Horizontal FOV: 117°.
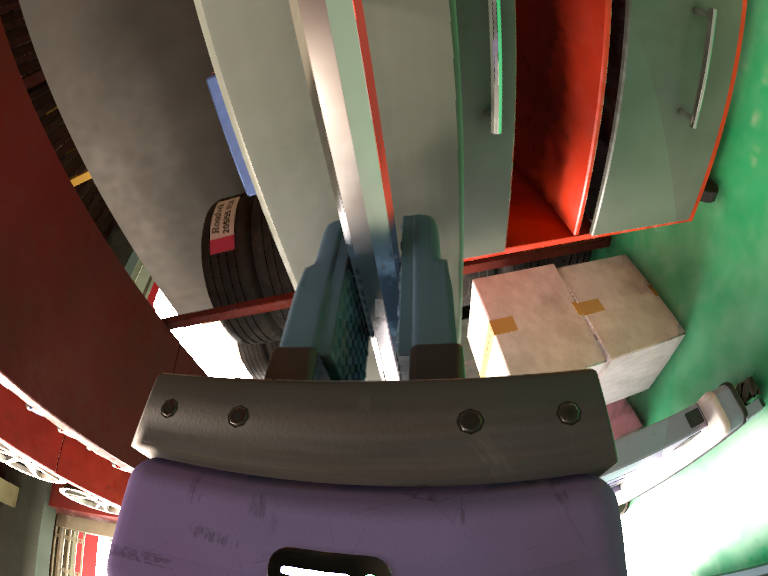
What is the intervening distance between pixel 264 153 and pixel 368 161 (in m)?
0.06

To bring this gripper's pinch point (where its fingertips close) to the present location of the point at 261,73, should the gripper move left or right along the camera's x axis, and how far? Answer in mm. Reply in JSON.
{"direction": "left", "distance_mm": 38}

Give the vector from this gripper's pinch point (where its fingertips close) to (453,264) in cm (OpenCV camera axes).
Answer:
(3.0, -0.1, 3.3)

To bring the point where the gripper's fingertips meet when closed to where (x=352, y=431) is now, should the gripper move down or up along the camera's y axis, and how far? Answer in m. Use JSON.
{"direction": "down", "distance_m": 0.034}

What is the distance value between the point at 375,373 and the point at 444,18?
7.20 inches

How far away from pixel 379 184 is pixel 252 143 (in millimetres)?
57

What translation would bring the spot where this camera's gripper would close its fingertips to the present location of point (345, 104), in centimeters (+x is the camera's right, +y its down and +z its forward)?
(-0.8, -2.6, -6.4)

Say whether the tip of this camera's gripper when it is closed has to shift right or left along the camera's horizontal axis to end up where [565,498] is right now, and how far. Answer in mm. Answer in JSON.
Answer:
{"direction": "right", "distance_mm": 27}

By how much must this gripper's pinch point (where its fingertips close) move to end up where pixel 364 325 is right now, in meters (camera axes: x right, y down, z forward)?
(-0.007, 0.022, -0.007)

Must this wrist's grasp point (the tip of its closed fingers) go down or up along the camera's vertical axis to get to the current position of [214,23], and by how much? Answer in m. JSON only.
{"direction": "up", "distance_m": 0.067}

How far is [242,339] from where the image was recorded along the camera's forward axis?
1.36m

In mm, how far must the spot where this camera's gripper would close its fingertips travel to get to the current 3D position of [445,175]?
38

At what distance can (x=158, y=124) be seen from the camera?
4.253 ft

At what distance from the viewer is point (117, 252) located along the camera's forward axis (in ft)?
13.17

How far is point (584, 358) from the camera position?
84.8 centimetres

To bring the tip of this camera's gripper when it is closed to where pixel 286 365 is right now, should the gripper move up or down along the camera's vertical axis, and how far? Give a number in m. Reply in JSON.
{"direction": "down", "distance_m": 0.027}

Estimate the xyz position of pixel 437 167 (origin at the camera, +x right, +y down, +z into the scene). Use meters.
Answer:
(0.019, -0.043, 0.129)

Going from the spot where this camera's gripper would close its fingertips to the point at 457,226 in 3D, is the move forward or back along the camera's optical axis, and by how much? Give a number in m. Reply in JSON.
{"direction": "forward", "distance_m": 0.018}

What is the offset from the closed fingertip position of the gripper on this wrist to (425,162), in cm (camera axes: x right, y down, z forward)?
(1.4, -3.5, -0.4)

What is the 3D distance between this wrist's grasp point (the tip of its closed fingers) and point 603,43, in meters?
0.52
